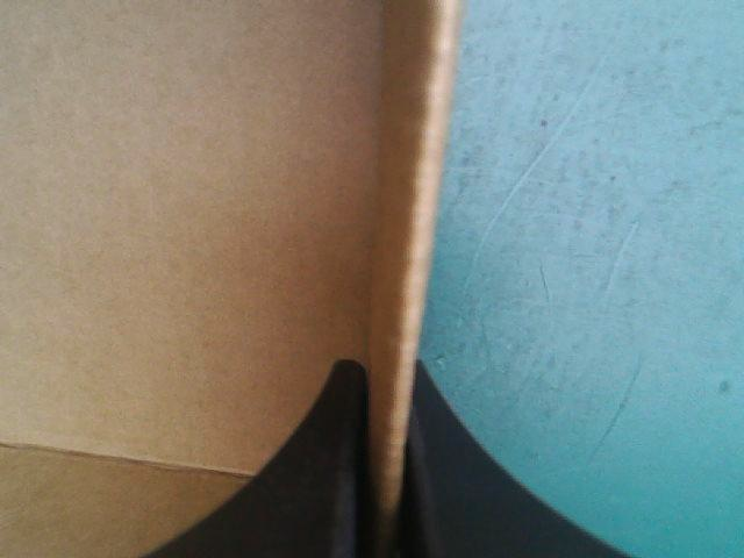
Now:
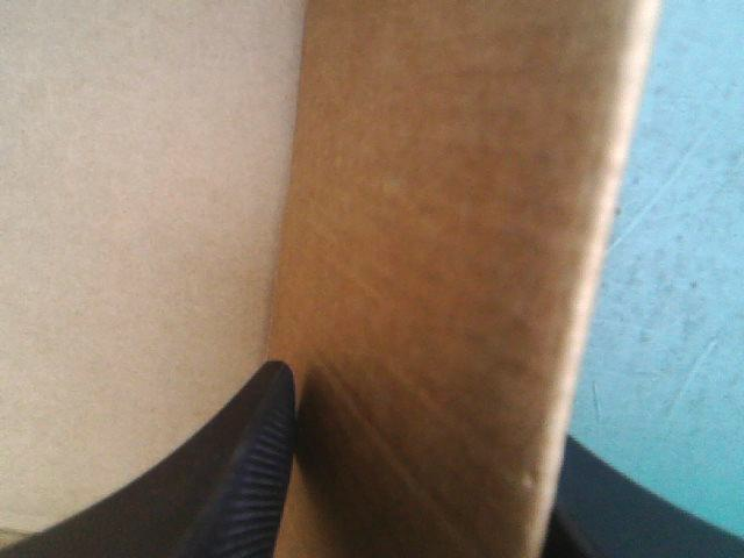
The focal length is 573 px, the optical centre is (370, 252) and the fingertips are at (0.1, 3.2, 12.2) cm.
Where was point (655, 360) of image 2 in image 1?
[588, 244]
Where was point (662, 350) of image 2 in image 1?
[593, 235]
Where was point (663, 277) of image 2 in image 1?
[586, 173]
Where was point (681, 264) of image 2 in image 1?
[600, 162]
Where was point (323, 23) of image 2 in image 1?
out of view
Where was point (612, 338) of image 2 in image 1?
[551, 228]
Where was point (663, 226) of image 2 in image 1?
[581, 132]
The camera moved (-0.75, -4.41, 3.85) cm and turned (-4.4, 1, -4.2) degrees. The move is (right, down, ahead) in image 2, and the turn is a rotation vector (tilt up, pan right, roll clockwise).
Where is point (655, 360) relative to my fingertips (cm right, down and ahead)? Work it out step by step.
Match in image 1: (588, 244)
Lens distortion: small
Without the rotation = (588, 244) rotated by (4.4, -1, 4.2) degrees = (579, 216)
Disparity in y = 216 − 360 = -144 px
Pixels from centre = 216 − 252 = -36 px
Depth = (focal length × move down − pixels from centre × move ahead) ÷ disparity = (573 × (-4.41) − (-36) × 3.85) ÷ (-144) = (-2526.93 − (-138.6)) ÷ (-144) = -2388.33 ÷ (-144) = 16.6 cm
Right of the camera ≈ 8.1 cm
Down from the camera ≈ 3.1 cm
From the fingertips = (right, down, depth) − fingertips = (8.1, 3.1, 16.6) − (0.1, 3.2, 12.2) = (8.0, -0.1, 4.4) cm
Between the fingers? no
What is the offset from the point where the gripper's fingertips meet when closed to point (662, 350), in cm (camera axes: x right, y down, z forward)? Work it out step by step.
Match in image 1: (593, 235)
Lens distortion: small
Without the rotation = (593, 235) rotated by (4.4, -1, 4.2) degrees = (585, 207)
Disparity in y = 207 − 350 = -143 px
Pixels from centre = 207 − 252 = -45 px
Depth = (focal length × move down − pixels from centre × move ahead) ÷ disparity = (573 × (-4.41) − (-45) × 3.85) ÷ (-143) = (-2526.93 − (-173.25)) ÷ (-143) = -2353.68 ÷ (-143) = 16.5 cm
Right of the camera = (x − centre x) × depth ÷ focal length = (662 − 370) × 16.5 ÷ 573 = 8.4 cm
Down from the camera = (y − centre y) × depth ÷ focal length = (350 − 252) × 16.5 ÷ 573 = 2.8 cm
From the fingertips = (right, down, depth) − fingertips = (8.4, 2.8, 16.5) − (0.1, 3.2, 12.2) = (8.3, -0.4, 4.3) cm
Between the fingers? no
